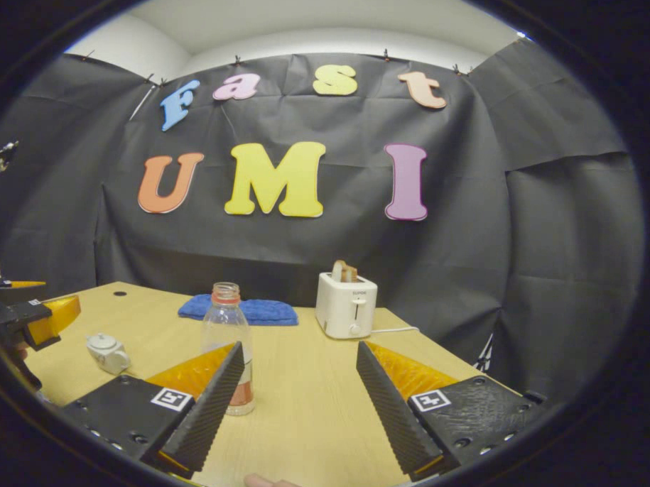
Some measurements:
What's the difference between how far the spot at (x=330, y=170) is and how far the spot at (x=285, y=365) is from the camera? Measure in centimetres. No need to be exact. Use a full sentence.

Subtracting the depth of the spot at (x=285, y=365) from that of the spot at (x=330, y=170) gives 34 centimeters.

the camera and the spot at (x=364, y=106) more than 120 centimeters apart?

No

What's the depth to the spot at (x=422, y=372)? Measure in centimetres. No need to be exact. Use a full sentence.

Seen from the camera, the spot at (x=422, y=372) lies at a depth of 9 centimeters.

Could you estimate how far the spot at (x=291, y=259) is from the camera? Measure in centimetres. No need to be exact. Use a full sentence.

The distance between the lens and the spot at (x=291, y=259) is 73 centimeters.

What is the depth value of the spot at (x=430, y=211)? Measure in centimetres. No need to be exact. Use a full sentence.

Seen from the camera, the spot at (x=430, y=211) lies at a depth of 68 centimeters.

